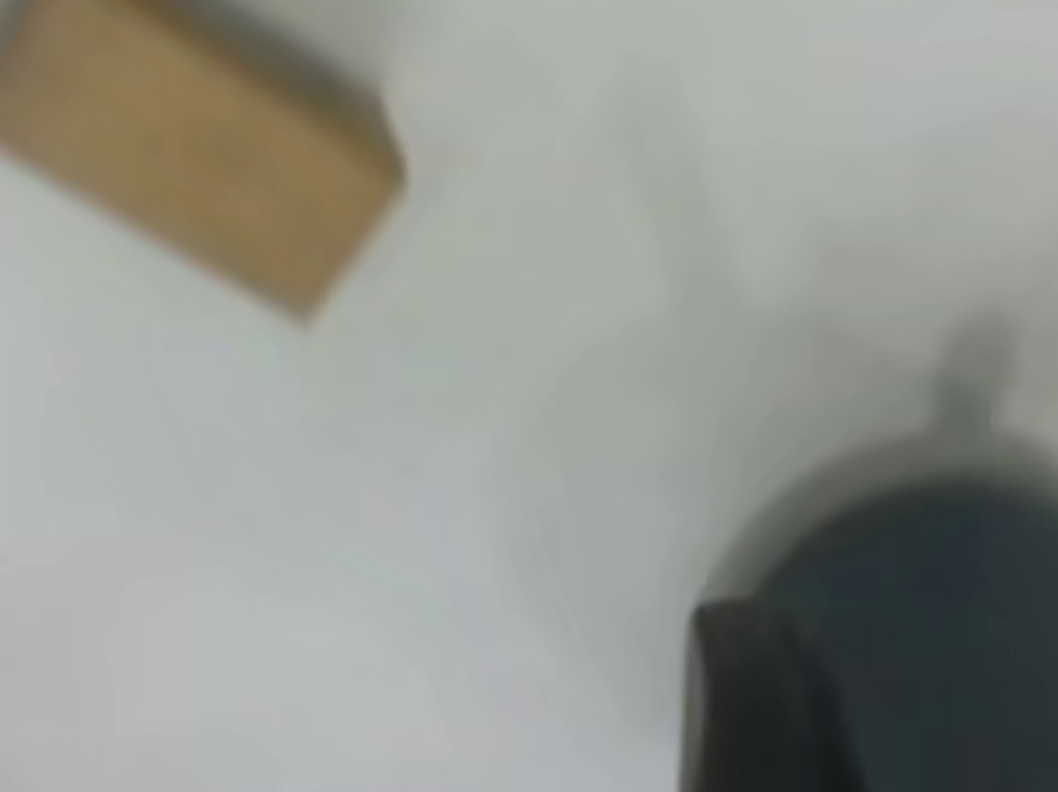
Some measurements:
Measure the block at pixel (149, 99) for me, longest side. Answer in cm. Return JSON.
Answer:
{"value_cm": 6.2}
